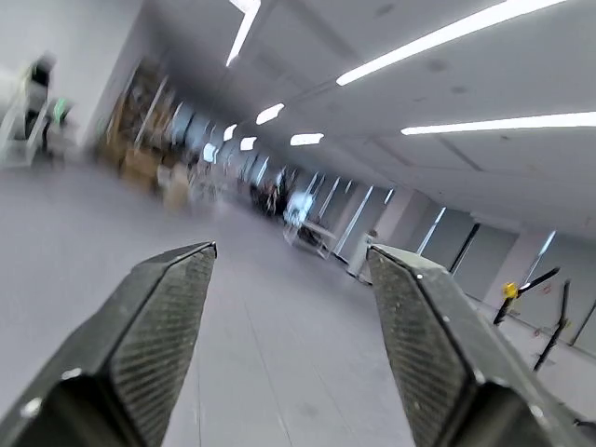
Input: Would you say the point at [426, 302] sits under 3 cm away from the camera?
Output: no
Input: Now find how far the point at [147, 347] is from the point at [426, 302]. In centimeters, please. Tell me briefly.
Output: Best guess: 6.2 cm.
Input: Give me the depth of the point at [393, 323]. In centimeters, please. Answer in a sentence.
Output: I'd say 7.8 cm.
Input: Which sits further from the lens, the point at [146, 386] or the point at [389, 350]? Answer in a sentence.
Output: The point at [389, 350] is the more distant one.
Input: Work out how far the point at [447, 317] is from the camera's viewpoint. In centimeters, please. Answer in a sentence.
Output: I'd estimate 5.8 cm.
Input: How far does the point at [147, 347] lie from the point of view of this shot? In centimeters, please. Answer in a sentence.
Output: It's roughly 6.2 cm from the lens.
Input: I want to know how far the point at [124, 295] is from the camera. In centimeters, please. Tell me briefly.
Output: Approximately 6.3 cm.
